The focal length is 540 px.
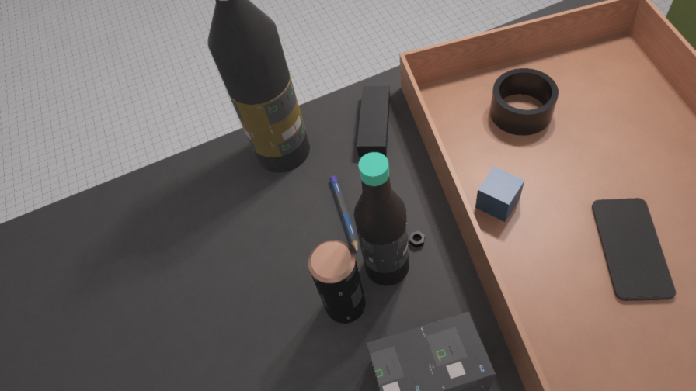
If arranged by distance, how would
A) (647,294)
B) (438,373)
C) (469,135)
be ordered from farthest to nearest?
(469,135)
(647,294)
(438,373)

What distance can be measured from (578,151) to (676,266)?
205mm

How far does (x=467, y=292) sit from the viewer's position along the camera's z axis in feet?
2.298

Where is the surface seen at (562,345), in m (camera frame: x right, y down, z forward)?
(0.256, 0.179, 0.647)

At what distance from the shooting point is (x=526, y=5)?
2.260m

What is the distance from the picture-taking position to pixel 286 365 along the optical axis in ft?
2.219

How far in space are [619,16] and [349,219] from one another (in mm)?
562

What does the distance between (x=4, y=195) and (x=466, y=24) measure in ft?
6.300

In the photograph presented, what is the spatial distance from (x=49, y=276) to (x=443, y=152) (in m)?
0.594

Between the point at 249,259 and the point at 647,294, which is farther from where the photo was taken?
the point at 249,259

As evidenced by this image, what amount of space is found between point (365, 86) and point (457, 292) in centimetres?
37.4

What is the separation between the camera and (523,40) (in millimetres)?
880

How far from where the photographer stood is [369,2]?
2389 mm

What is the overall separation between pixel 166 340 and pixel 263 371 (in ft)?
0.467

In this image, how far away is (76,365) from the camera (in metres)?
0.710

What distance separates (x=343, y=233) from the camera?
77.1 cm

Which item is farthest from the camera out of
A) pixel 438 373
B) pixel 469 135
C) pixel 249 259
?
pixel 469 135

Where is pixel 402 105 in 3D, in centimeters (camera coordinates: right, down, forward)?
(9.0, -14.8, 89.0)

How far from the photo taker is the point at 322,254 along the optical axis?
60.5cm

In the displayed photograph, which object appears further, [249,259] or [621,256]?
[249,259]

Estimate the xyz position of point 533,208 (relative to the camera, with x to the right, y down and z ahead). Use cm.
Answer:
(25.7, 1.8, 75.3)

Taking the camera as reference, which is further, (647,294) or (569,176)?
(569,176)

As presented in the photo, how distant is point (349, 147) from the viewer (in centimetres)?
85.4
